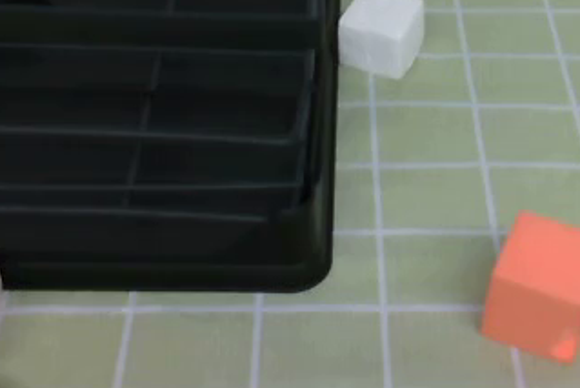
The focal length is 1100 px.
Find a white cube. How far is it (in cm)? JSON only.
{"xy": [380, 31], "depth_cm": 51.5}
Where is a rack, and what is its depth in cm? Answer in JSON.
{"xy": [77, 115], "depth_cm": 46.3}
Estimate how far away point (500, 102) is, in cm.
52.5
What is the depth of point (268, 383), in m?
0.40
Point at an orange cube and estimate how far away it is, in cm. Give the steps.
Pixel: (546, 283)
Opposite edges: (522, 350), (564, 224)
Apparent size = √((564 - 522)² + (350 - 224)²) = 133 px
True size ≈ 5.0 cm
Distance = focal length · true size / apparent size = 1100 · 5.0 / 133 = 41.4 cm
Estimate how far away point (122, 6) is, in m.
0.52
